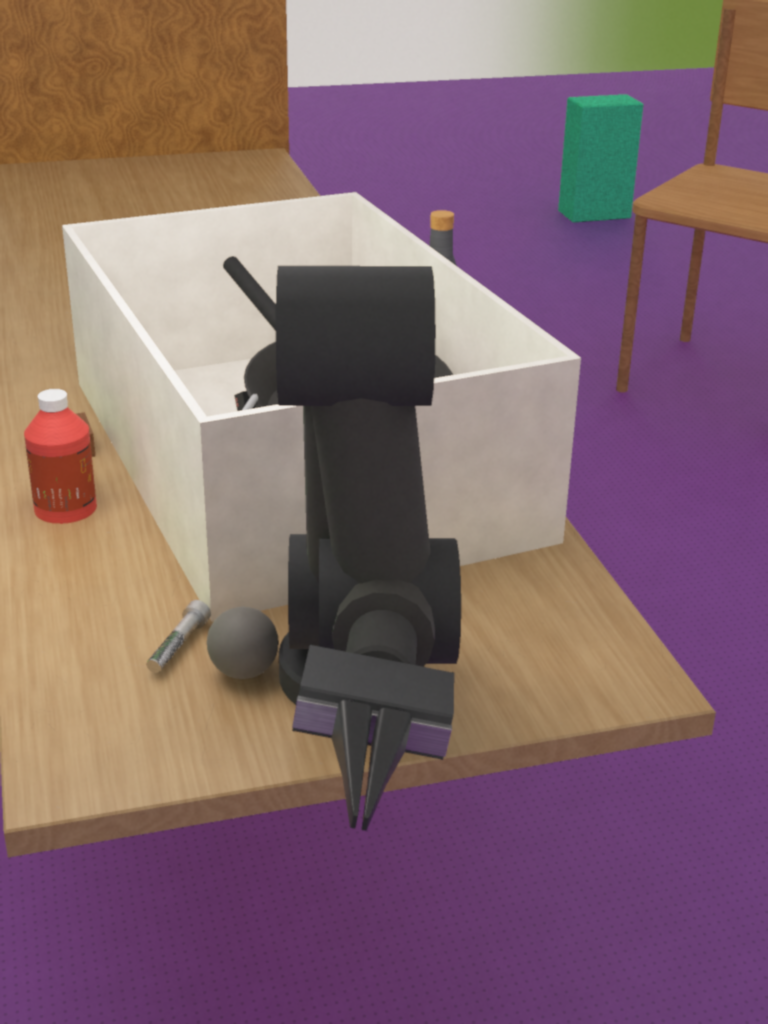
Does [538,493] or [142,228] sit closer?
[538,493]

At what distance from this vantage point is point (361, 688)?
0.930 metres

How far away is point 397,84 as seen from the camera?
5.990m

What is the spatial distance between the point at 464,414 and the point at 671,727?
364 mm

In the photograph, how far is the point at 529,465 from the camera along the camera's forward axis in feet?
4.636

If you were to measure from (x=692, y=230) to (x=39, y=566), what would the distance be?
3.315 meters

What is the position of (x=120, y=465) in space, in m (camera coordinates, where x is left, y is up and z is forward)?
(0.316, 0.056, 1.622)

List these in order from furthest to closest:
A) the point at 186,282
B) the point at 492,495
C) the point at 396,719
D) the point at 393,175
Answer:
the point at 393,175, the point at 186,282, the point at 492,495, the point at 396,719

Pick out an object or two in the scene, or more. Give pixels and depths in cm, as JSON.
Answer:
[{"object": "bottle", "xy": [59, 462], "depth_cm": 146.5}, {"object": "ball", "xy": [242, 642], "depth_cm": 122.4}]

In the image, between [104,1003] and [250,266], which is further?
[250,266]

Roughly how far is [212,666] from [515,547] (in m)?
0.369

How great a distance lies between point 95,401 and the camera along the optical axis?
172.6cm

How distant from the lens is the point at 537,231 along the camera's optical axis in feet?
14.013

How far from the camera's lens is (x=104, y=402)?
1667mm

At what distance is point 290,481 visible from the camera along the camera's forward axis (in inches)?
51.30

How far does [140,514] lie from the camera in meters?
1.523

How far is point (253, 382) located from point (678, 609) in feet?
3.884

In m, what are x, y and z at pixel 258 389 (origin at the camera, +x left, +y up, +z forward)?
(0.143, 0.139, 1.539)
